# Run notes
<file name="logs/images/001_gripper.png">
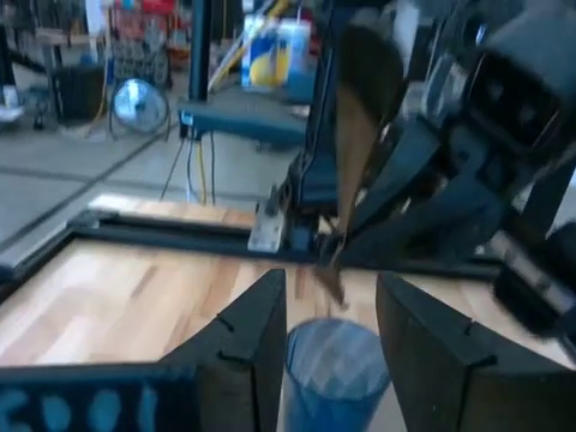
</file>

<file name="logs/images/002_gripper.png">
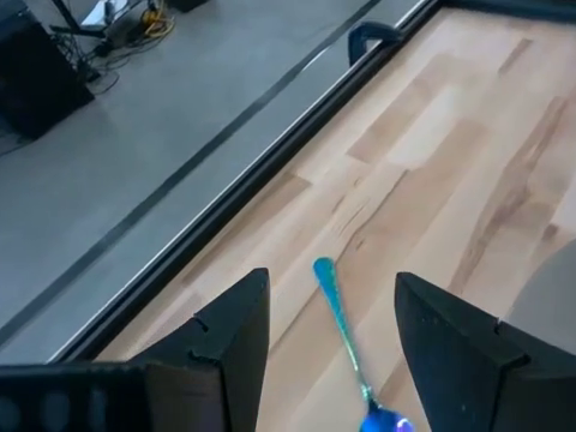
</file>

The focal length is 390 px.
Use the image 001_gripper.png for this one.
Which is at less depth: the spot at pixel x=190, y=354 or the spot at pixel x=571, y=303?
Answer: the spot at pixel x=190, y=354
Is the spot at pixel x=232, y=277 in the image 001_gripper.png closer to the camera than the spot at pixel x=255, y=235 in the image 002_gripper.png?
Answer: no
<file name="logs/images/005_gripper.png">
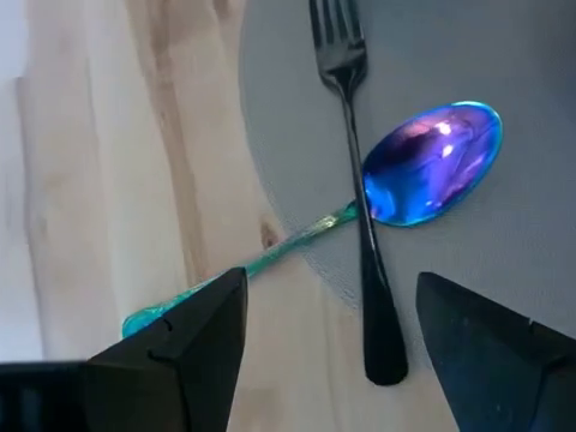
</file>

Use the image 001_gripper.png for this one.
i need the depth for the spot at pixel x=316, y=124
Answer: approx. 52.9 cm
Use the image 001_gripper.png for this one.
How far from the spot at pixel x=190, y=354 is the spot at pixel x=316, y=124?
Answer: approx. 49.3 cm
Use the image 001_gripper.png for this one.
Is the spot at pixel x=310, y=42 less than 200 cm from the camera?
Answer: yes
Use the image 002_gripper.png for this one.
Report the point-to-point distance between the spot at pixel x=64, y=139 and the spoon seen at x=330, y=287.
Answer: approx. 234.2 cm
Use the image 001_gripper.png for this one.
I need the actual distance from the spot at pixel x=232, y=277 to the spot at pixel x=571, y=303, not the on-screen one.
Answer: approx. 46.2 cm
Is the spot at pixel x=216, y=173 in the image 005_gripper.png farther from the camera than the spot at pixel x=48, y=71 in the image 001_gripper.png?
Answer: no
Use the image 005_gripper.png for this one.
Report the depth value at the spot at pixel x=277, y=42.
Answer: approx. 21.4 cm
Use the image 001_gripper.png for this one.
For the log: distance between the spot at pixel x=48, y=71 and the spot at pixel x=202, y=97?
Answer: approx. 348.7 cm
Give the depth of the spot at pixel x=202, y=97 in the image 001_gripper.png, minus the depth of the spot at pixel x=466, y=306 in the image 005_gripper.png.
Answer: 89.9 cm
